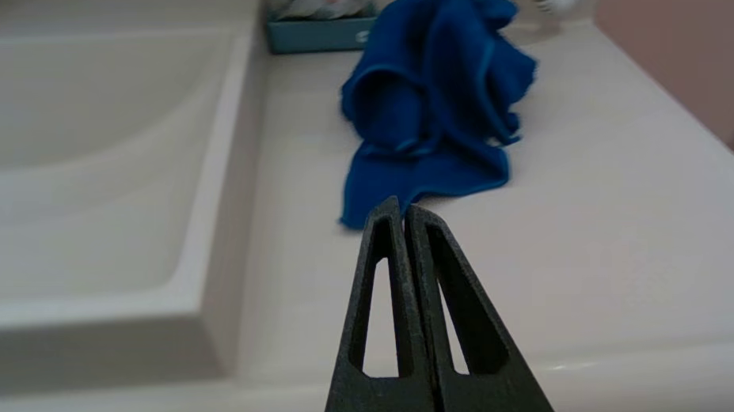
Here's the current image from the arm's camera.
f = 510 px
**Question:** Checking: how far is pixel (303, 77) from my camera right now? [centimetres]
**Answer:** I'd say 49.3cm.

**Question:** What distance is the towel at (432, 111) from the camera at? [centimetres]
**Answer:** Roughly 36.5cm.

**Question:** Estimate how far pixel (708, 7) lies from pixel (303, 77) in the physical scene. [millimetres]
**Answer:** 445mm or so.

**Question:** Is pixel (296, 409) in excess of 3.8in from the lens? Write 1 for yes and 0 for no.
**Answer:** 1

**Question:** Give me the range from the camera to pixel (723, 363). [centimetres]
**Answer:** It's about 25.8cm away.

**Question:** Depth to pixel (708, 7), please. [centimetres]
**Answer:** About 55.8cm.

